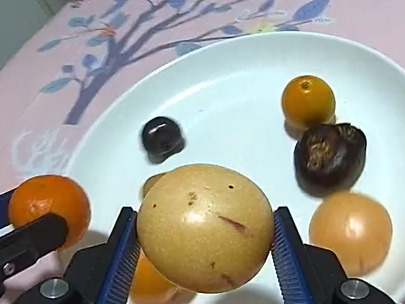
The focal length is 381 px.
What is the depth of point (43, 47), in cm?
54.9
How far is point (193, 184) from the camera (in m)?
0.110
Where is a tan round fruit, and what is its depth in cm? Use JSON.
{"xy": [204, 227], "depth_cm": 10.2}
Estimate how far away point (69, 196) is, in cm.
18.7
